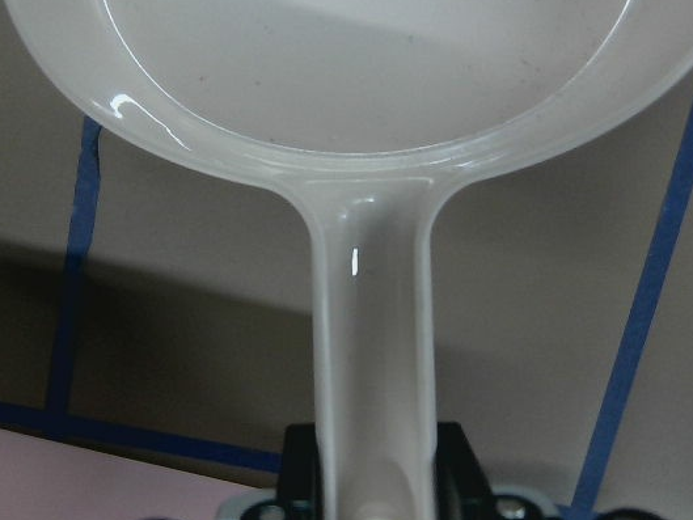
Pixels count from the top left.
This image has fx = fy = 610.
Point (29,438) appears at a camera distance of 26.5 cm.
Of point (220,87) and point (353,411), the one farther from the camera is point (220,87).
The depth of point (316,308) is 14.8 cm.
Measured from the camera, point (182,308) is 25.9 cm away.
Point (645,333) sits 26.0 cm from the camera.
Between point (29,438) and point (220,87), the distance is 17.8 cm.
